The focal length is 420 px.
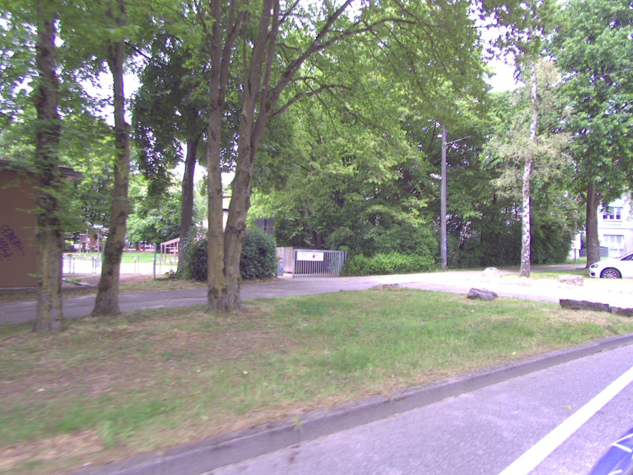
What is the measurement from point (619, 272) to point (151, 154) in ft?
64.6

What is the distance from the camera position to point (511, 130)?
58.6 ft

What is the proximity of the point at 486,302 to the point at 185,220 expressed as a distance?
44.1 m

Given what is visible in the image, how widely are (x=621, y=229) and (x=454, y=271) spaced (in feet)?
145

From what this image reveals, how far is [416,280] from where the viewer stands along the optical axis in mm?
16937

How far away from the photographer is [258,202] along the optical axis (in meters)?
26.1

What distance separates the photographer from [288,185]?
74.5 feet

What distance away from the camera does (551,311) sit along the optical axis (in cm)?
851

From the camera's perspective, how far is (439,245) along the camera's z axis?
23.9 m

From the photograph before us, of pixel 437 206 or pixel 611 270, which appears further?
pixel 437 206

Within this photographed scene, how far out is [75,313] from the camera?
8.24 m

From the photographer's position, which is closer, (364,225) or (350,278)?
(350,278)

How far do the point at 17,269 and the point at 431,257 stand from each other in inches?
735

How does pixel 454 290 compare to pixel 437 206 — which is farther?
pixel 437 206

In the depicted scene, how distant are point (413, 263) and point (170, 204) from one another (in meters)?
12.1

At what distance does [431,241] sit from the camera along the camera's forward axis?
2333 cm

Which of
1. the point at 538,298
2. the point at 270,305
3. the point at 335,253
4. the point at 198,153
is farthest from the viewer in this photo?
the point at 335,253

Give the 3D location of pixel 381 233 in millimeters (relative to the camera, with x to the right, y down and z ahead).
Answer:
(3726, -201, 24477)

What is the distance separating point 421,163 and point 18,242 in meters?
18.6

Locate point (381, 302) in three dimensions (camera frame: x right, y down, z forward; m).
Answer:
(1.47, 1.44, 9.80)

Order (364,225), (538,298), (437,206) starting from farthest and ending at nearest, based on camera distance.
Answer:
(437,206) → (364,225) → (538,298)

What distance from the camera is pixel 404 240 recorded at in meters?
22.7

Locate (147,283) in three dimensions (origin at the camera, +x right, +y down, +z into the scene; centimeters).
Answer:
(-598, 154, 1455)
